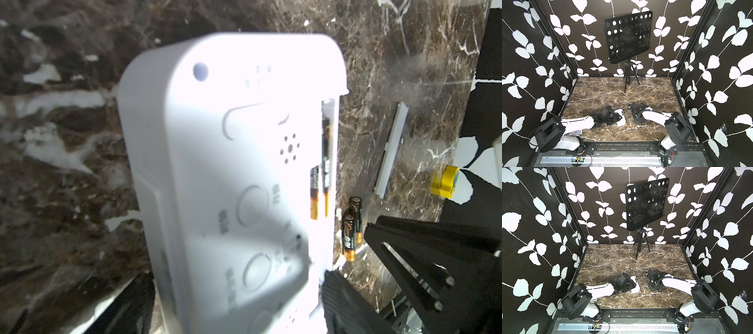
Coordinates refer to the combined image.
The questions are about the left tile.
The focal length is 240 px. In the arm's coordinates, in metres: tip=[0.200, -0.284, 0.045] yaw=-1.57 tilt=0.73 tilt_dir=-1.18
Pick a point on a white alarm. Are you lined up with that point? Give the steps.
White alarm: pixel (225, 148)
Going straight down, the gripper lands at: (234, 281)
Error right in the picture ≈ -0.016 m
Error up in the picture ≈ 0.056 m
Picture right, in the arm's axes = (cos(yaw), sin(yaw)) = (cos(-1.57), sin(-1.57)) = (0.001, -1.000)
Picture up, in the arm's axes = (-sin(yaw), cos(yaw)) = (1.000, 0.001)
Move = error right × picture right + error up × picture up = -0.016 × (0.001, -1.000) + 0.056 × (1.000, 0.001) = (0.056, 0.016) m
New position = tip + move = (0.200, -0.284) + (0.056, 0.016) = (0.256, -0.268) m
Distance to move = √(0.056² + 0.016²) = 0.058 m
Lined up (within 0.02 m)? 0.058 ≥ 0.02, so no
